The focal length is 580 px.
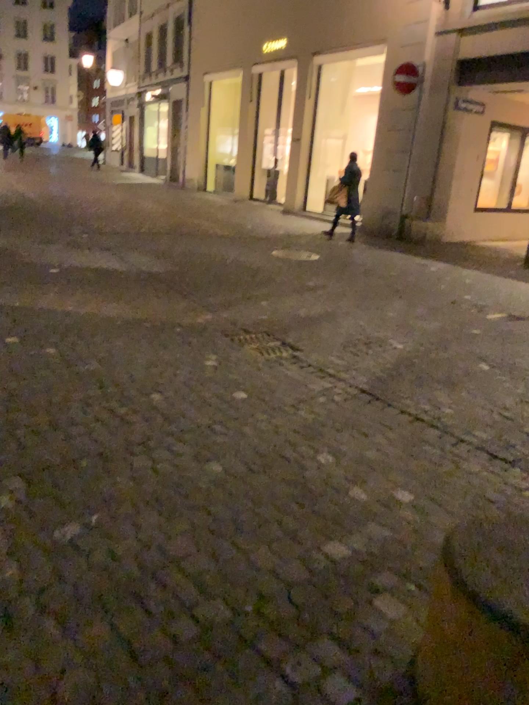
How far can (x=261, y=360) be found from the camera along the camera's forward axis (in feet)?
13.1

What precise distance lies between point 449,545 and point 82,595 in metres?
1.06

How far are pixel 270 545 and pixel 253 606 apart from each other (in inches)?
12.2

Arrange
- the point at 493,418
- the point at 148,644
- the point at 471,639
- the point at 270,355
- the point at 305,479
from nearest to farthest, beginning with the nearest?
1. the point at 471,639
2. the point at 148,644
3. the point at 305,479
4. the point at 493,418
5. the point at 270,355

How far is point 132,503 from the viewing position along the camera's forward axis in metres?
2.20

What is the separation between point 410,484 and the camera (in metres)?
2.55

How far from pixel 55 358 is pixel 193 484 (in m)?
1.68

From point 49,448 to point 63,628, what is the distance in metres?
1.07

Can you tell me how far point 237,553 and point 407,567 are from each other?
58cm

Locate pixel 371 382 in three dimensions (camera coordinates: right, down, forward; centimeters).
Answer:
(70, 25, 377)

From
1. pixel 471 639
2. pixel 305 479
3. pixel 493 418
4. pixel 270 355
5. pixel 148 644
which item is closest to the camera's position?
pixel 471 639

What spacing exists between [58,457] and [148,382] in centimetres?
97

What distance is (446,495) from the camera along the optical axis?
2469 mm

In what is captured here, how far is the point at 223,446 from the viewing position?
2.73 meters

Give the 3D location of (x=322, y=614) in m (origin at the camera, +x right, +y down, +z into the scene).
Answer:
(0.17, 0.80, 1.73)

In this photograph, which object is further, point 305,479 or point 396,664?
point 305,479

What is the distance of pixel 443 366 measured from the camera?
163 inches

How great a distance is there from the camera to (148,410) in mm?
3041

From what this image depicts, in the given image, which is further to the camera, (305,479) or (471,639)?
(305,479)

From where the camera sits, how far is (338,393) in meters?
3.54

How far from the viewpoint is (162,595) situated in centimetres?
175

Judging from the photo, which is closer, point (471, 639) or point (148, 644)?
point (471, 639)

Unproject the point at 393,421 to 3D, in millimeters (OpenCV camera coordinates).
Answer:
(721, 423, 3221)
